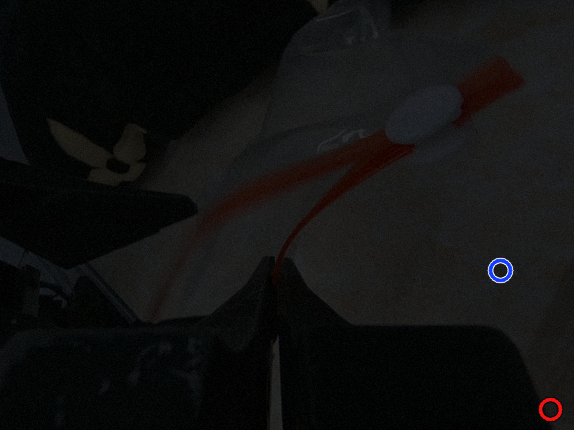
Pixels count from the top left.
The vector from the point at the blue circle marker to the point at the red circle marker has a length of 4 inches.
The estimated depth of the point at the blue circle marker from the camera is 11 inches.
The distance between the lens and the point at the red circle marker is 9 inches.
